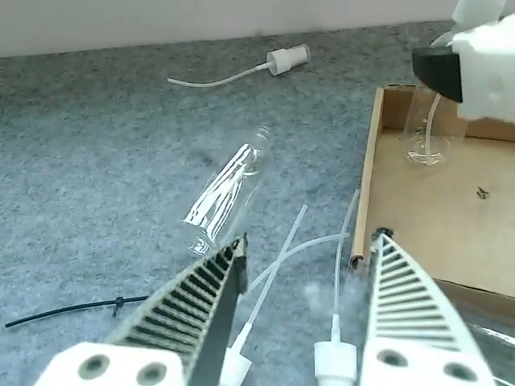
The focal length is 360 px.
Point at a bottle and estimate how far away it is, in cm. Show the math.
Location: (433, 134)
Edge pixels: (405, 121), (463, 137)
Size in the image = √((463 − 405)² + (137 − 121)²) = 60 px
Physical size ≈ 4.3 cm
Depth = focal length × physical size / size in the image = 360 × 4.3 / 60 = 25.8 cm
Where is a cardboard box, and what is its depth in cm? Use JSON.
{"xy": [459, 235], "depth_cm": 24.1}
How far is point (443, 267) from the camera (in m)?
0.23
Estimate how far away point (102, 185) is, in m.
0.30
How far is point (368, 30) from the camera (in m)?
0.40
